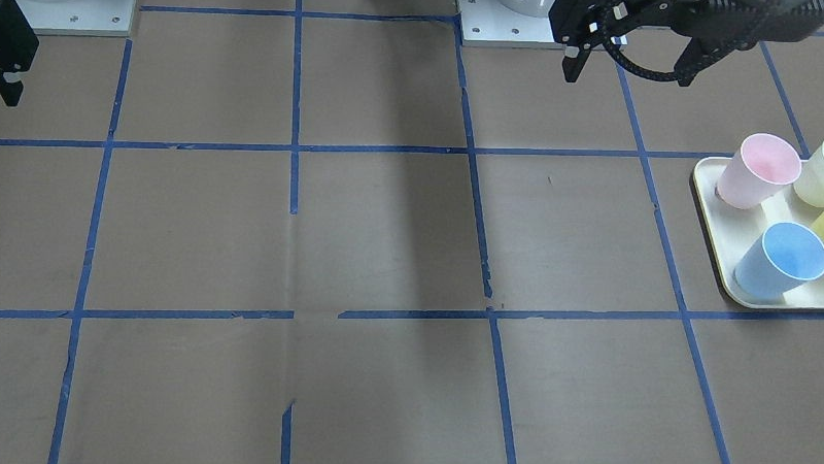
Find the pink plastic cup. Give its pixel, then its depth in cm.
(762, 163), 93.8 cm
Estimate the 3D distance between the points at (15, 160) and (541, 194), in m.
0.69
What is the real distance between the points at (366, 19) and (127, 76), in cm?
36.3
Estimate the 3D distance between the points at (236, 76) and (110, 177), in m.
0.23
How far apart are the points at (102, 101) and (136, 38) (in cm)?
11.7
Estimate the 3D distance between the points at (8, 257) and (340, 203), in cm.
41.2
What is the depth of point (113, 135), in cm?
97.0
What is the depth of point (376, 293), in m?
0.87
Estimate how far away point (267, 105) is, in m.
1.00
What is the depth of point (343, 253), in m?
0.90
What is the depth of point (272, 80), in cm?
102.8
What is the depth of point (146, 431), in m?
0.78
